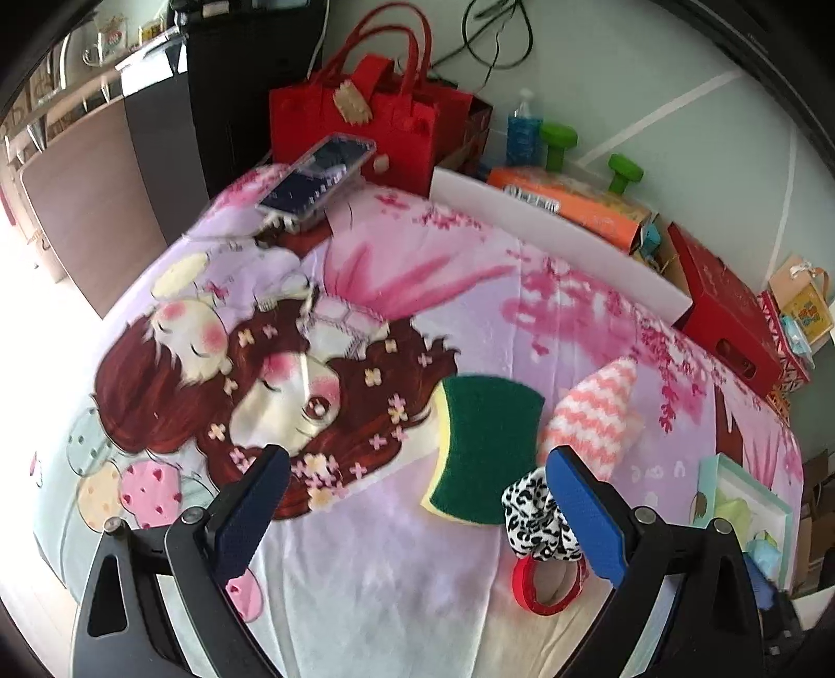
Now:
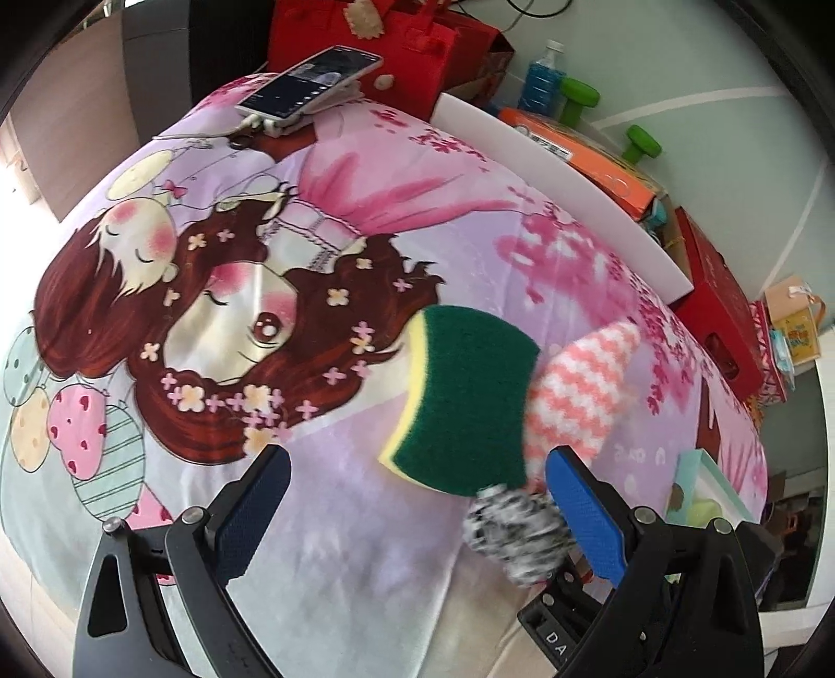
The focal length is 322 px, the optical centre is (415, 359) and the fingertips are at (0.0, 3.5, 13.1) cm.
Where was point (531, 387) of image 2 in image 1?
[541, 431]
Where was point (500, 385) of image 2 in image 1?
[513, 434]
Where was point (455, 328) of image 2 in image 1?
[470, 391]
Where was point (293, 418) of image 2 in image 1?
[347, 478]
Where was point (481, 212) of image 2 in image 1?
[485, 280]
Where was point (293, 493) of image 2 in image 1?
[352, 538]
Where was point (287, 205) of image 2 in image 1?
[318, 300]
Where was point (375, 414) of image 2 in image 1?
[414, 469]
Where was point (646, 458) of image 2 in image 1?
[664, 474]
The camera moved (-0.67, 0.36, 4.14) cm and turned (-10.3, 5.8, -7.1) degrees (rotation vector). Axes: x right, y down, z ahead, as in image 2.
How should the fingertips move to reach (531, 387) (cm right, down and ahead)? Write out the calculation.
In image 1: (541, 431)
Lens distortion: too large to triangulate
Depth by eye ≈ 18.0 cm
Right of the camera ≈ 6.8 cm
Down from the camera ≈ 1.7 cm
From the fingertips = (right, down, depth) - fingertips = (6.8, 1.7, 18.0) - (0.0, 3.5, 13.1) = (6.8, -1.8, 4.9) cm
Would the fingertips close on that exact spot? no
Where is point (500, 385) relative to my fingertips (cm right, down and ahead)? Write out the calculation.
In image 1: (513, 434)
Lens distortion: too large to triangulate
Depth by eye ≈ 16.6 cm
Right of the camera = (x - centre x) · depth / focal length = (500 - 415) · 16.6 / 322 = 4.4 cm
Down from the camera = (y - centre y) · depth / focal length = (385 - 359) · 16.6 / 322 = 1.3 cm
From the fingertips = (right, down, depth) - fingertips = (4.4, 1.3, 16.6) - (0.0, 3.5, 13.1) = (4.4, -2.2, 3.5) cm
Would the fingertips close on that exact spot? no
